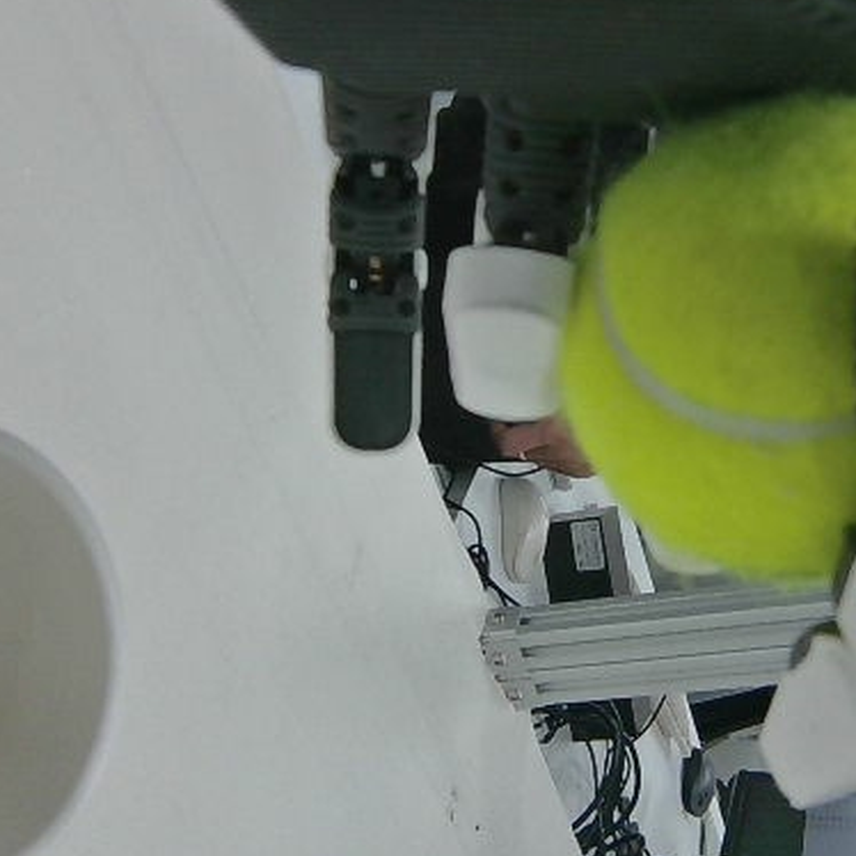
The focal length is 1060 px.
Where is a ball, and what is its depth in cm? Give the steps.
Pixel: (731, 339)
Edges: (710, 570), (715, 117)
Size in pixels = sqrt((715 - 710)^2 + (570 - 117)^2) = 453 px
True size: about 4.9 cm
Depth = focal length * true size / size in pixels = 1060 * 4.9 / 453 = 11.5 cm
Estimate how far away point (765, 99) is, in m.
0.108
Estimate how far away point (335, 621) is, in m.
0.523
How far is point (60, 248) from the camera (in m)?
0.382
